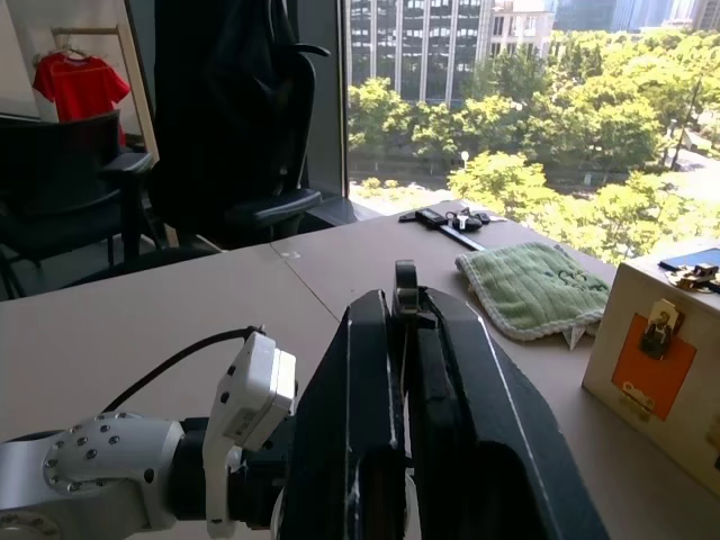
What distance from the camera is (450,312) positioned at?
0.083 meters

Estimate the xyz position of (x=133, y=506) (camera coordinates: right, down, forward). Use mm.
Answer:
(-109, 113, 221)

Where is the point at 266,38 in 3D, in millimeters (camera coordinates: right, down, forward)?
(-183, -494, 927)

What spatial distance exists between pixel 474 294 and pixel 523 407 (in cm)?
50.2

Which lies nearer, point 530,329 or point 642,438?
point 642,438

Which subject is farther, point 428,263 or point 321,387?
point 428,263

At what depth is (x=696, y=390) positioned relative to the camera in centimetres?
31.0

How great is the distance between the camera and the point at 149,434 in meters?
0.231

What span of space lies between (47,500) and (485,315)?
426 mm

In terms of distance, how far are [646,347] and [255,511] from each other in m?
0.294

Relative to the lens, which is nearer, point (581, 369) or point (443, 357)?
point (443, 357)

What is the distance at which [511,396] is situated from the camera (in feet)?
0.211

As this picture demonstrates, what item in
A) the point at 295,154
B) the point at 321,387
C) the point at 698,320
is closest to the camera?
the point at 321,387

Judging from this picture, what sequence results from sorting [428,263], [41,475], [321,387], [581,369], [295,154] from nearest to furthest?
[321,387] → [41,475] → [581,369] → [428,263] → [295,154]

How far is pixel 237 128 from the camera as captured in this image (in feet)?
3.060

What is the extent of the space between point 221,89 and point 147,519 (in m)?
0.877

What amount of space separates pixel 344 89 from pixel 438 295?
3.502ft

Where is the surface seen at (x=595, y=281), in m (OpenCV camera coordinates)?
(0.276, 0.007, 0.512)

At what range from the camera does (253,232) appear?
0.903m

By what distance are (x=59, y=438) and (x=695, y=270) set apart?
1.370 ft

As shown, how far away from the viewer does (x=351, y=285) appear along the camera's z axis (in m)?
0.570

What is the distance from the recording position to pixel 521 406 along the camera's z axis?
63 millimetres

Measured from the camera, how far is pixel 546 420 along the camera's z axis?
6.3cm
